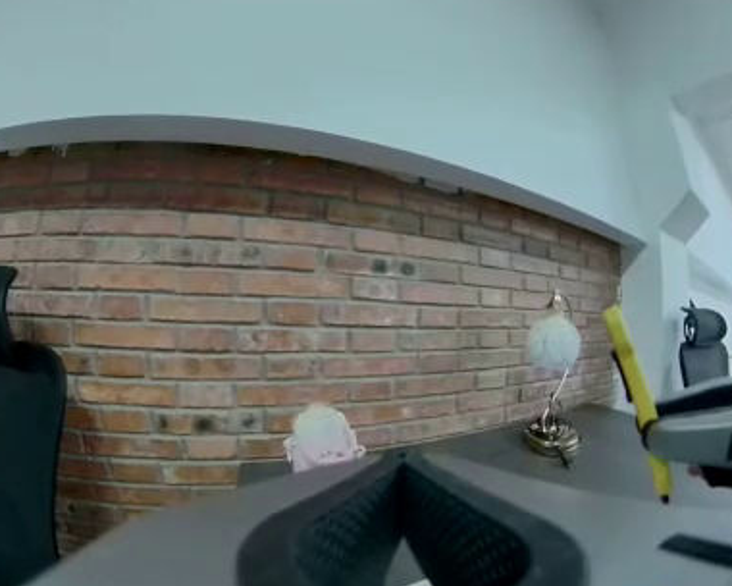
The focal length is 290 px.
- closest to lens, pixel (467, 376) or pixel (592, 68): pixel (467, 376)
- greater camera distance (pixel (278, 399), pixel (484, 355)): pixel (484, 355)
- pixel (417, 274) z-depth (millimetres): 706
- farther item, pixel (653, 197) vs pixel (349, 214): pixel (653, 197)
